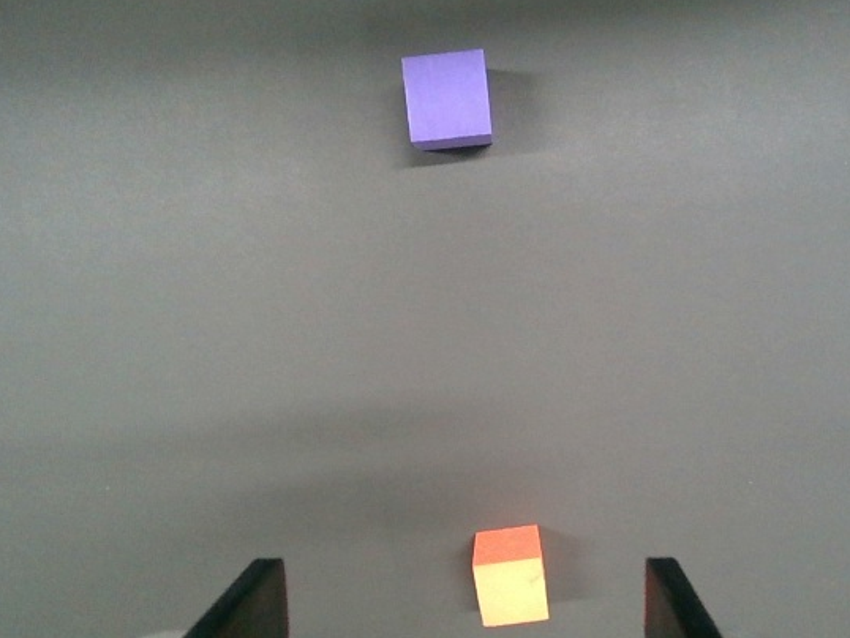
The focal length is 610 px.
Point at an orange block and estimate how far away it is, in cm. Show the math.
Pixel: (512, 575)
Endpoints: (503, 527), (515, 625)
Size in pixels = sqrt((515 - 503)**2 + (625 - 527)**2) = 99 px
Real size ~ 8.7 cm
Depth = focal length * real size / size in pixels = 610 * 8.7 / 99 = 53.6 cm
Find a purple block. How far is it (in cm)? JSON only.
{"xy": [447, 98], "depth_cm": 45.7}
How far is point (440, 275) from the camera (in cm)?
53.9
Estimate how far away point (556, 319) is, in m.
0.546
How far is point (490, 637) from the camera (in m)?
0.619
